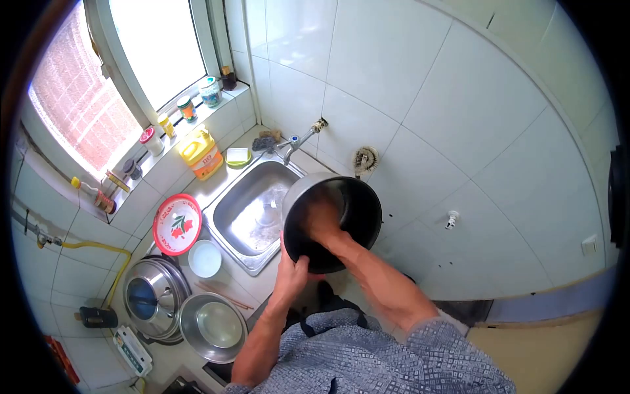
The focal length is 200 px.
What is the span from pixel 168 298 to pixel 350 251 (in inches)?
25.89

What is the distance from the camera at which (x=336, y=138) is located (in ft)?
2.388

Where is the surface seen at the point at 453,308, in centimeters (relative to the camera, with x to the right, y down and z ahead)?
(118.7, 97.0, 128.6)

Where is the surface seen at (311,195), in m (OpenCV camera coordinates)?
(-0.016, -0.004, 0.447)

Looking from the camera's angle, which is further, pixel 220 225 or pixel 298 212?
pixel 220 225

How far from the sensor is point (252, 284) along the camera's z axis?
659 mm

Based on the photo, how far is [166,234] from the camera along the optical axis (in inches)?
26.18

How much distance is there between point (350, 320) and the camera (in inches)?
19.09

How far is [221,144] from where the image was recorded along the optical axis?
0.826m

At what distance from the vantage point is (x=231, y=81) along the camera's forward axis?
2.348ft

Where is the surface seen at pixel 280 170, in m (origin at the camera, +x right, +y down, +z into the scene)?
(-0.182, -0.130, 0.955)

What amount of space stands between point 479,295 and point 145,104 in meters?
1.768

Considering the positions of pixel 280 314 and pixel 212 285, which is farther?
pixel 212 285

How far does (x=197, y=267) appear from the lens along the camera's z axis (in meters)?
0.594

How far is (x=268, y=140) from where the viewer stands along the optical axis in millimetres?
860

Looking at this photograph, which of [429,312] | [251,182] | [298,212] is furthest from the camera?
[251,182]

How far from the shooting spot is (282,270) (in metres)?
0.400

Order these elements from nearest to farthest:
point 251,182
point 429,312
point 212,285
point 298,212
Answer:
point 429,312 → point 298,212 → point 212,285 → point 251,182

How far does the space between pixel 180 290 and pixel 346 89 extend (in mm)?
1228

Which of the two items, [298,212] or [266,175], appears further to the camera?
[266,175]

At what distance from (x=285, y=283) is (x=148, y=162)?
26.78 inches

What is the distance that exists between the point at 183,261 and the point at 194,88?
2.260 feet

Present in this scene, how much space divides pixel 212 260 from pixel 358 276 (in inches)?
20.57
